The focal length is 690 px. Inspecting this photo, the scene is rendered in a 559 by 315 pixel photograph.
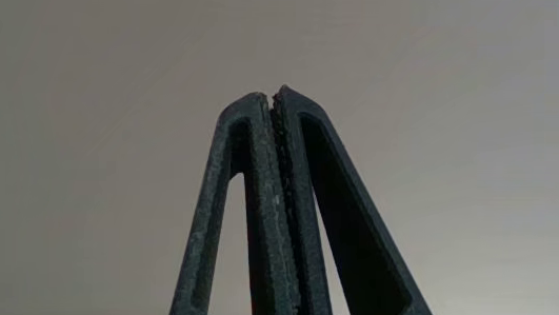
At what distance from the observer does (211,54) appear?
632 millimetres

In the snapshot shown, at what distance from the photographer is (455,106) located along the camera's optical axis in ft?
2.195

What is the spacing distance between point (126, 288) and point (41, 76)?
0.333 m

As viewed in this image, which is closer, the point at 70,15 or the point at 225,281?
the point at 70,15

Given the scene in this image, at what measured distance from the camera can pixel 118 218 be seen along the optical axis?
784 mm

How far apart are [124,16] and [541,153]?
1.401 ft

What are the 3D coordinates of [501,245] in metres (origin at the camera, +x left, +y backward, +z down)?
(-0.247, -0.800, 0.100)

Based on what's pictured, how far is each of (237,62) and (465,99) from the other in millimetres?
217

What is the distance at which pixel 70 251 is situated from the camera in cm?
82.5

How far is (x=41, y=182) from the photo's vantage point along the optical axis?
74.7 cm

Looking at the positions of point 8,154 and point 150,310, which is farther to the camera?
point 150,310

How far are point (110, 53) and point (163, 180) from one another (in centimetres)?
16.8

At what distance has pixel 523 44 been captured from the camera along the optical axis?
62.4cm

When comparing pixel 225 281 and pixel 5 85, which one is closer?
pixel 5 85

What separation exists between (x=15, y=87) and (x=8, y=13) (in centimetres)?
8.5

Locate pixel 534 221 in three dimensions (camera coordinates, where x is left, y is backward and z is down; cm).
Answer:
(-27.3, -77.2, 7.0)

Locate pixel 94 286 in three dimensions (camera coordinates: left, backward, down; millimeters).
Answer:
(240, -874, 168)

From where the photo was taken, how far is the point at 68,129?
2.276ft

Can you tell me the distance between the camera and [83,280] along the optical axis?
0.864 meters

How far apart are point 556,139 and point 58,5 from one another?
49.0cm

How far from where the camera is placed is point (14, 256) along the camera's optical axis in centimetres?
83.8
